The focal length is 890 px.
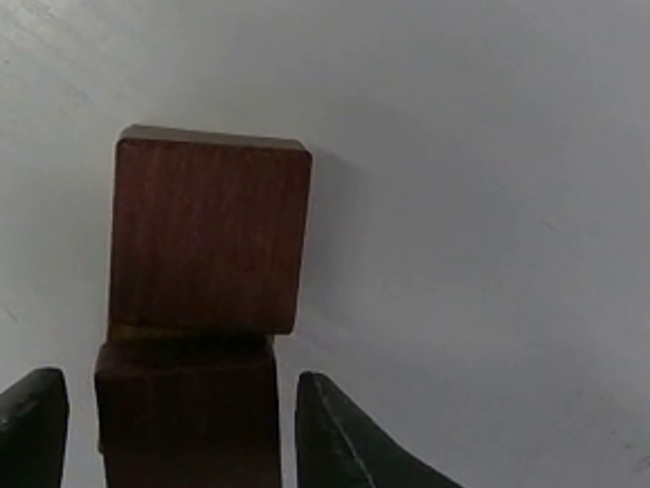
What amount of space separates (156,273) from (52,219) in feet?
0.114

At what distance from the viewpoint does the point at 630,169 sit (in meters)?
0.177

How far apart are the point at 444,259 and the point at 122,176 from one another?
6.9 centimetres

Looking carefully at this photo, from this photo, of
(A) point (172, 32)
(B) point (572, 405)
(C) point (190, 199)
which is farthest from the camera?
(B) point (572, 405)

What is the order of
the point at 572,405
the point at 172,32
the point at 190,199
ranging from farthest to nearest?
the point at 572,405, the point at 172,32, the point at 190,199

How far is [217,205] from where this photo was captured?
0.444ft

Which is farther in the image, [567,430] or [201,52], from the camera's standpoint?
[567,430]

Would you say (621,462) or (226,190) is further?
(621,462)

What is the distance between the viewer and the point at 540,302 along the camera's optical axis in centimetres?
18.1

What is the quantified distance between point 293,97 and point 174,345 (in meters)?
0.051

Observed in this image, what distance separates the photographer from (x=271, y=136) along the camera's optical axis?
163mm

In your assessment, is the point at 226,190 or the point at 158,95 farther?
the point at 158,95

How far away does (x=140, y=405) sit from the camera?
0.441 feet

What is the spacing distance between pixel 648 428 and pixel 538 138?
0.068 metres

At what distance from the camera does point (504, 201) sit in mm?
174

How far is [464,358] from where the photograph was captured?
181 millimetres

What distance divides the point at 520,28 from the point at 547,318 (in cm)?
5.7

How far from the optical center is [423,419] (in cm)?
18.3

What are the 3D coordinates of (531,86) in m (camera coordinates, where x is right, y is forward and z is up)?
(0.037, 0.169, 0.029)

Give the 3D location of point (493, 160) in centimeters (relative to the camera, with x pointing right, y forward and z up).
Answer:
(3.1, 17.2, 1.5)

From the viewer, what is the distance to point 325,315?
6.83 inches

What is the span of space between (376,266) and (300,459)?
0.047 metres

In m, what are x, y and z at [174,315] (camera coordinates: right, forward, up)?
(-0.024, 0.138, -0.011)
